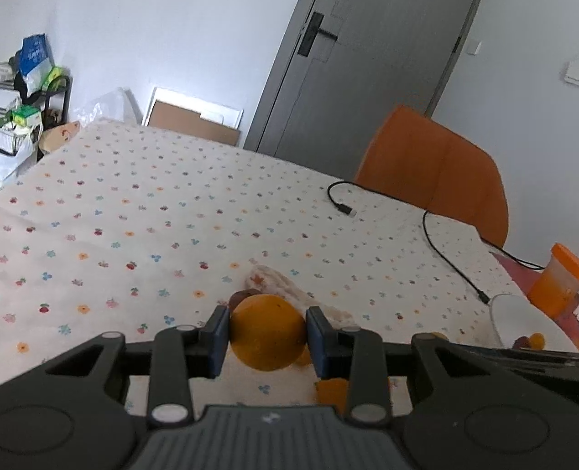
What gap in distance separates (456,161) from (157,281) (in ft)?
2.620

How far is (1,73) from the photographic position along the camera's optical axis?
3.589 feet

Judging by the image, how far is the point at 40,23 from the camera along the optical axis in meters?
1.140

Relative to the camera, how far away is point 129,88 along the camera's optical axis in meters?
1.446

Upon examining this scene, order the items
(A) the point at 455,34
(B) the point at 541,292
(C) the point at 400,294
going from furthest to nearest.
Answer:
(A) the point at 455,34 → (B) the point at 541,292 → (C) the point at 400,294

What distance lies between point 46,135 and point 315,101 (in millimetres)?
1321

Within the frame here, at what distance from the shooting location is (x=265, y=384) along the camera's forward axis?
0.619 ft

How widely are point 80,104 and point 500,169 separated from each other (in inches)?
78.72

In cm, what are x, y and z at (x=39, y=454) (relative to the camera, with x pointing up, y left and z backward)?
(-3.9, 4.3, -3.7)

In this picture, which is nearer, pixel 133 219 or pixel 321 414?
pixel 321 414

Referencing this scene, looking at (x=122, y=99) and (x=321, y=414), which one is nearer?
(x=321, y=414)

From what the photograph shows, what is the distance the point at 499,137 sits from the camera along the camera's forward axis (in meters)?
1.178

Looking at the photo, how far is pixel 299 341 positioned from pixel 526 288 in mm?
590

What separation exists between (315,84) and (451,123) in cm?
71.0

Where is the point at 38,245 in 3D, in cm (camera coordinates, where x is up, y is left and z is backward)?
(-0.7, 18.0, -19.6)

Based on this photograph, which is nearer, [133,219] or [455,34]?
[133,219]

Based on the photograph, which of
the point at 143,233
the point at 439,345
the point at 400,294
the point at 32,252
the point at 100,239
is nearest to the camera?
the point at 439,345

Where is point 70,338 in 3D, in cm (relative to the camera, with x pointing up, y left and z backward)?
(-5.9, 12.3, -15.6)

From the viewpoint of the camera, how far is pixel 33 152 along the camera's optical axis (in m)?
1.197

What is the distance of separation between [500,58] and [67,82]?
6.912 ft

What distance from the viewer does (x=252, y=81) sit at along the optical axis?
152.4cm

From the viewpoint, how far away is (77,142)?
13.32 inches

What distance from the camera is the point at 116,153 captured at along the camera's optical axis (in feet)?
1.159
